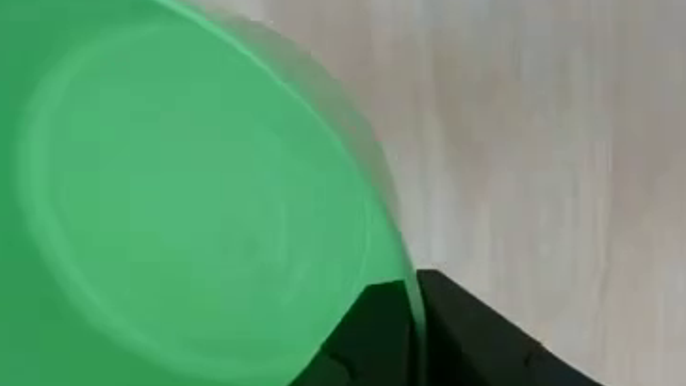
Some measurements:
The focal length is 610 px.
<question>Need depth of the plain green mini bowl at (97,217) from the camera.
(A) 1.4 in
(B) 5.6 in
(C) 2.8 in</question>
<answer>B</answer>
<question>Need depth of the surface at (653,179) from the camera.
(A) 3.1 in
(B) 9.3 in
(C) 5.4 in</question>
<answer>B</answer>
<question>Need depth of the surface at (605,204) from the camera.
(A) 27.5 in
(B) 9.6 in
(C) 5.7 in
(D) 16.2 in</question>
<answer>B</answer>
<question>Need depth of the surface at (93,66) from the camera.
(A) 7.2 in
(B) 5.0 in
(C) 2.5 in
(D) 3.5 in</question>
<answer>B</answer>
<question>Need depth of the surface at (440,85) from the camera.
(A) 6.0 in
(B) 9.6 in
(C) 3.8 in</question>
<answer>B</answer>
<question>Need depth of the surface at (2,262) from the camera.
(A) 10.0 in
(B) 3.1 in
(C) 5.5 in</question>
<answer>C</answer>
